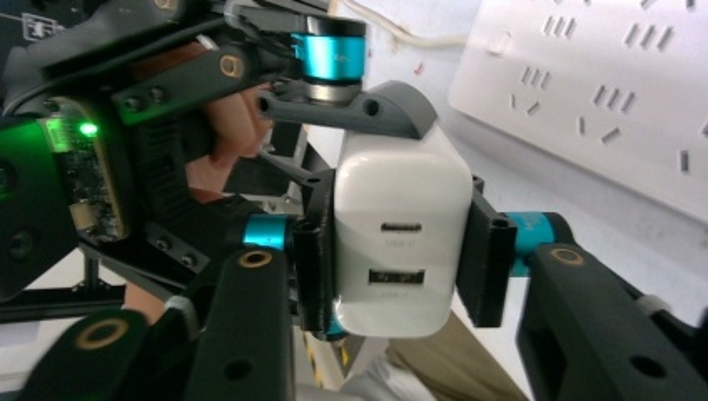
1. I want to know how far the spot at pixel [418, 253] is from the camera. Roughly is fine.
86 millimeters
2. Of the white power strip located at [601, 92] and the spot at pixel [25, 97], which sits deeper in the scene?
the white power strip located at [601, 92]
3. At what distance from the camera does the spot at pixel [216, 196] appear? Roughly is fine.
152 millimeters
4. Tell me the distance from the camera to the spot at pixel [533, 49]. Roughly is fine.
188 millimeters
5. Determine the distance from the spot at pixel [177, 319] to the white power strip located at [601, 92]. Roughly is fine.
181 millimeters
6. Are the camera and the spot at pixel [182, 276] more than 300 millimeters apart?
nope
7. I need to know if the spot at pixel [187, 131] is closer than 100 millimeters to the camera.
nope
8. For the log: distance between the spot at pixel [533, 49] and the spot at pixel [418, 253]? Roughly is fine.
157 millimeters
